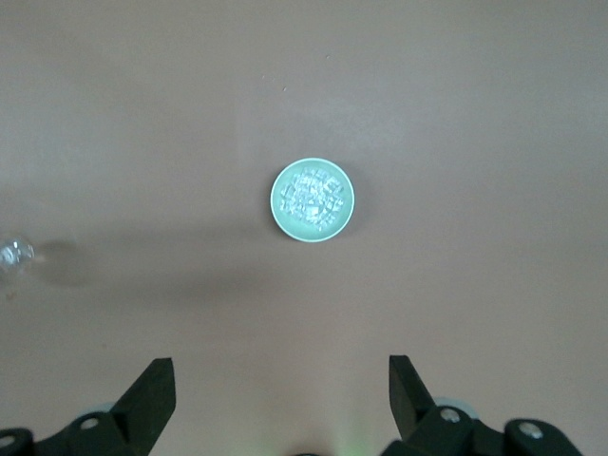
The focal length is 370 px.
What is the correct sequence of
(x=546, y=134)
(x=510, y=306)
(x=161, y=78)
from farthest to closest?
(x=510, y=306), (x=546, y=134), (x=161, y=78)

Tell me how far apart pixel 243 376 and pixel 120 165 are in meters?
0.439

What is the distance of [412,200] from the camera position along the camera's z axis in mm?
648

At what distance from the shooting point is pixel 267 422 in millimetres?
712

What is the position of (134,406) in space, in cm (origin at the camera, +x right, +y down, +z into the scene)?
(-5.4, 5.5, 11.4)

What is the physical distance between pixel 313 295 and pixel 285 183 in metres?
0.211

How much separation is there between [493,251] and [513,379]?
269mm

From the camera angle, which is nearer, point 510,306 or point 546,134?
point 546,134

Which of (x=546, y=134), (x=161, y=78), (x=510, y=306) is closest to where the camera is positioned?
(x=161, y=78)

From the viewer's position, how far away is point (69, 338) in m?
0.664

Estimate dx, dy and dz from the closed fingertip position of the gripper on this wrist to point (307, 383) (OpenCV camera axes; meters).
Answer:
(0.013, 0.234, 0.537)

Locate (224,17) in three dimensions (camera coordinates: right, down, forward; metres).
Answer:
(-0.131, -0.340, 0.585)

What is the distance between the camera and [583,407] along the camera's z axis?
73.7 centimetres

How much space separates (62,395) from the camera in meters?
0.683

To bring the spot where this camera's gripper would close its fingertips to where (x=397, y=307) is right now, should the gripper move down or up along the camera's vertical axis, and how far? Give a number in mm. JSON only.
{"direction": "down", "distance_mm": 85}

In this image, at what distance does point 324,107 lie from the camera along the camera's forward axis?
61.5 cm

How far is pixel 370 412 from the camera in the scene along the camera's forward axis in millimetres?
719

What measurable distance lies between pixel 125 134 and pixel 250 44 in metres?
0.254

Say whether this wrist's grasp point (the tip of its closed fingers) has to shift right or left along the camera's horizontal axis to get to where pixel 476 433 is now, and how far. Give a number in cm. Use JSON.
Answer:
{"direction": "right", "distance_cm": 5.7}

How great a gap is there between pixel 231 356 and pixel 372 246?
0.333m

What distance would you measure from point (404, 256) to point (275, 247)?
233mm

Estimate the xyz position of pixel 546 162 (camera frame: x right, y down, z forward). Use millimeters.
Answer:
(428, -118, 647)

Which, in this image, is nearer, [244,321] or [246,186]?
[246,186]

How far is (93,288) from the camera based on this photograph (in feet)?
2.133

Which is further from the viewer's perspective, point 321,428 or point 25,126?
point 321,428

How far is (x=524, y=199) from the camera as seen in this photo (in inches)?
25.86

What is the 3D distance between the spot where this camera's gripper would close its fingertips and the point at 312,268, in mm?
498
